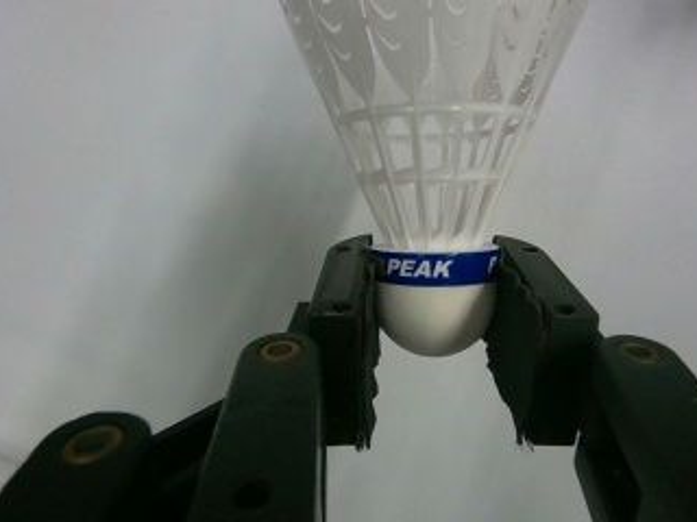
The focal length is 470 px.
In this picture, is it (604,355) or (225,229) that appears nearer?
(604,355)

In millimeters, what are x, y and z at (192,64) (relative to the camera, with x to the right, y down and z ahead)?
(-69, -89, 218)

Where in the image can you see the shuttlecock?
(434, 164)

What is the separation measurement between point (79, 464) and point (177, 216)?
0.167 meters

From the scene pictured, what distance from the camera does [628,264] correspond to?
0.200 m

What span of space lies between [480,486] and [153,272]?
0.166 metres

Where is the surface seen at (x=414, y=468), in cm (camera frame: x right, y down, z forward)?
(2.8, 8.8, 19.7)

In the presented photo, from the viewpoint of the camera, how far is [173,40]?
21.9cm

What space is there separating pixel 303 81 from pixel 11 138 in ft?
0.424

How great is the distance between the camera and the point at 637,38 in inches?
8.25

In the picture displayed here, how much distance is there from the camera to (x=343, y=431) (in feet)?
0.260

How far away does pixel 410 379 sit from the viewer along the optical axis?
0.657 ft

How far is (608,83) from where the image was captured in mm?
208

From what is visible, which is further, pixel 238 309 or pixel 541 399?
pixel 238 309

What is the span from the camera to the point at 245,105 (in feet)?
0.706

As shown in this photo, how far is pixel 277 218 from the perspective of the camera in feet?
0.687

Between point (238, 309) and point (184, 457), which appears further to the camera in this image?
point (238, 309)

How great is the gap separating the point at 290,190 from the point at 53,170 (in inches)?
4.07
